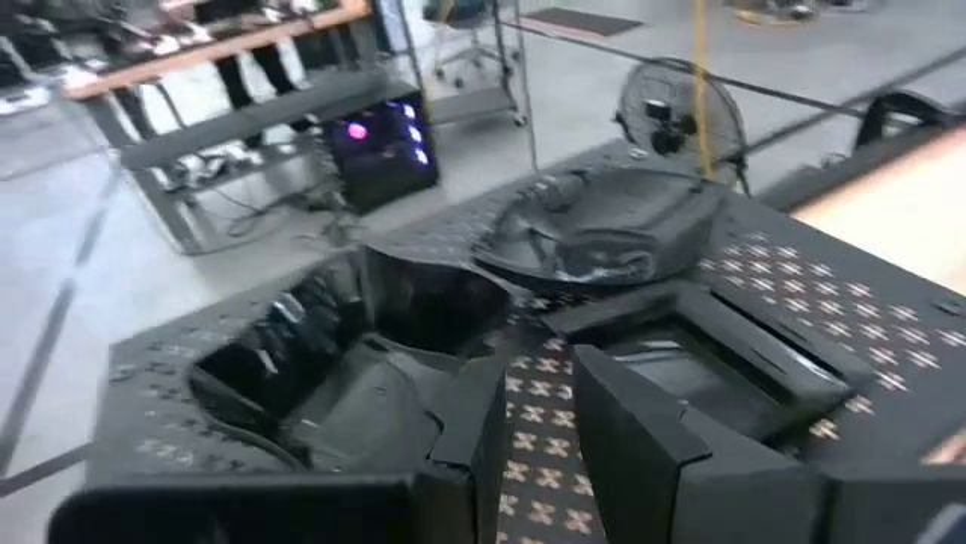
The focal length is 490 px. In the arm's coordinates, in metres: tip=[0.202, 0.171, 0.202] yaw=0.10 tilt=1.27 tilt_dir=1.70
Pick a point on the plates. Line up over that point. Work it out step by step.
Plates: at (606, 241)
Where the gripper would land: (544, 501)
Offset right in the image ≈ 0.034 m
Offset up in the image ≈ 0.089 m
Image right, in the arm's axes = (cos(yaw), sin(yaw)) = (cos(0.10), sin(0.10)) = (0.995, 0.100)
Image up, in the arm's axes = (-sin(yaw), cos(yaw)) = (-0.100, 0.995)
Move = offset right · image right + offset up · image up = 0.034 · (0.995, 0.100) + 0.089 · (-0.100, 0.995) = (0.025, 0.092) m
Goal = tip + move = (0.202, 0.171) + (0.025, 0.092) = (0.227, 0.263) m
Length of the move = √(0.025² + 0.092²) = 0.095 m
Lined up already (within 0.02 m)? 0.095 ≥ 0.02, so no
